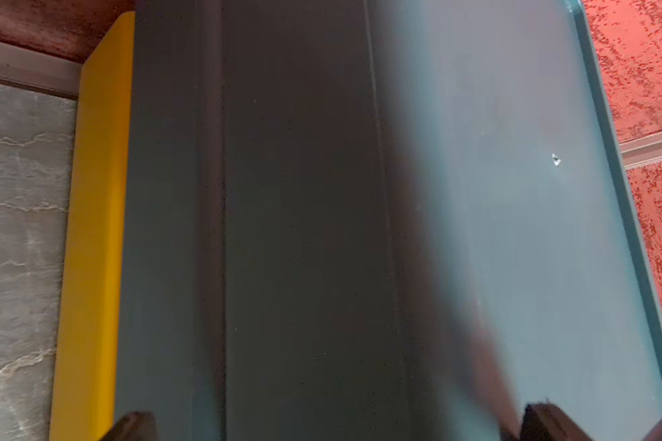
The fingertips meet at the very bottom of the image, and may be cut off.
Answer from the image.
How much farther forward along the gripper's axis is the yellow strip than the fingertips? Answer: 0.113 m
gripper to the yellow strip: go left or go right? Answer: left
